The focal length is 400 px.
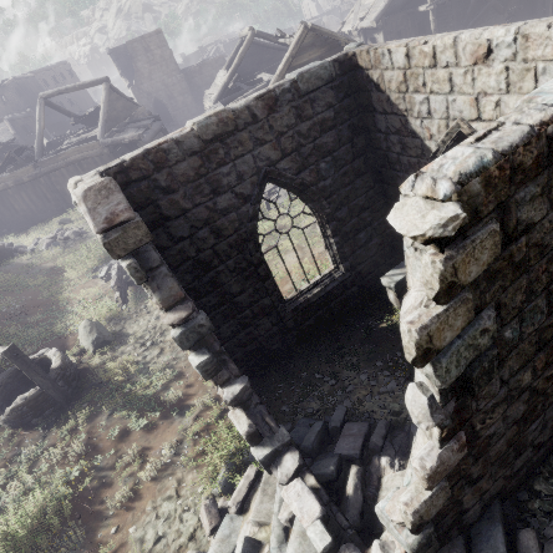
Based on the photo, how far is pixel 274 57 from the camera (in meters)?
31.9

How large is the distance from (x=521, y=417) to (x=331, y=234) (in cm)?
567

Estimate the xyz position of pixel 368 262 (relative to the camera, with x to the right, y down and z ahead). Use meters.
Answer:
(2.38, -0.37, 9.97)

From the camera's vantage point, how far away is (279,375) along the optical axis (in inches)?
361

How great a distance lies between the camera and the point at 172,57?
1843 inches

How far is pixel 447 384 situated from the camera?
308cm

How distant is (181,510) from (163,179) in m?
5.70

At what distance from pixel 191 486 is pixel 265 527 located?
218 centimetres

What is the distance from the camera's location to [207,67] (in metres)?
49.4

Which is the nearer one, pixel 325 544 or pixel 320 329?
pixel 325 544

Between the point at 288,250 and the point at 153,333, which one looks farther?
the point at 288,250

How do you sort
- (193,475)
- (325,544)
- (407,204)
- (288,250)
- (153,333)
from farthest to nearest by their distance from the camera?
(288,250), (153,333), (193,475), (325,544), (407,204)

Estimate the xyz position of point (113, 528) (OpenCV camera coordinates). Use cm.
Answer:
(-277, 438, 725)

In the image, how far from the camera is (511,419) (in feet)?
13.7

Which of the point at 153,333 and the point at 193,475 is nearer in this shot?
the point at 193,475

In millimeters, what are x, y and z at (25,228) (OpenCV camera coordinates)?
(-16746, -3236, 29324)

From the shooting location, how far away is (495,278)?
3.03 m

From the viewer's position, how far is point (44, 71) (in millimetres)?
52245

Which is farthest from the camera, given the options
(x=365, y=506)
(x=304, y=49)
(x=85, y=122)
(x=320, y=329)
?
(x=85, y=122)

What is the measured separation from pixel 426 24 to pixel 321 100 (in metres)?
29.5

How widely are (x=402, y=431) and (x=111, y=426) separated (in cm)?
658

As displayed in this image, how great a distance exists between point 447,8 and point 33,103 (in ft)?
156

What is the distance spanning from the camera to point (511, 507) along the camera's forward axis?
4.99m
